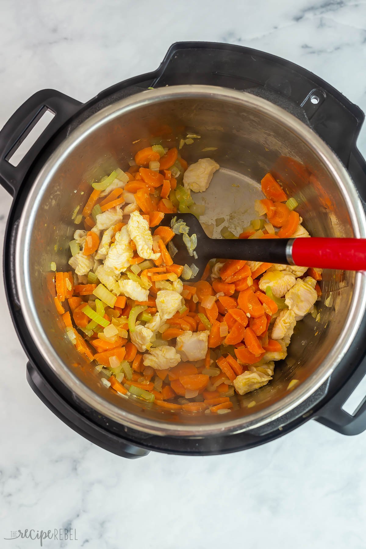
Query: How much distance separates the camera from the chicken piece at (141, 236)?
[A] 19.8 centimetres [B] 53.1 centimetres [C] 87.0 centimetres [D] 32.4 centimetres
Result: [D]
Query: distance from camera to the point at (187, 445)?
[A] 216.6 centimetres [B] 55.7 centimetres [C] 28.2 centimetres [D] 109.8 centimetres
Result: [C]
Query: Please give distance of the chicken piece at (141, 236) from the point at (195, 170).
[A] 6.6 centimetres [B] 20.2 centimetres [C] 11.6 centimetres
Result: [A]
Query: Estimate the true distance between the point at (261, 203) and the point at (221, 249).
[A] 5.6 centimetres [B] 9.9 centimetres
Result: [A]
